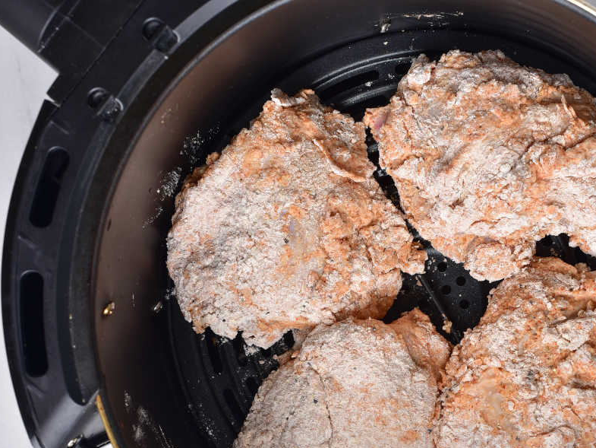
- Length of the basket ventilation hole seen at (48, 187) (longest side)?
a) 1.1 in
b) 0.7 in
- a)
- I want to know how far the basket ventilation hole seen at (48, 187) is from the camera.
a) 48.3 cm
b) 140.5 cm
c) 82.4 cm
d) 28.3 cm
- d)
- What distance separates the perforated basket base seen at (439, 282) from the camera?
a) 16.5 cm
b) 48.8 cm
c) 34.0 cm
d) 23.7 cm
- c)
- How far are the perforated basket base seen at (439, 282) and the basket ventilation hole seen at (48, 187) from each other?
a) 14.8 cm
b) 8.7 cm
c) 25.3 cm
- a)
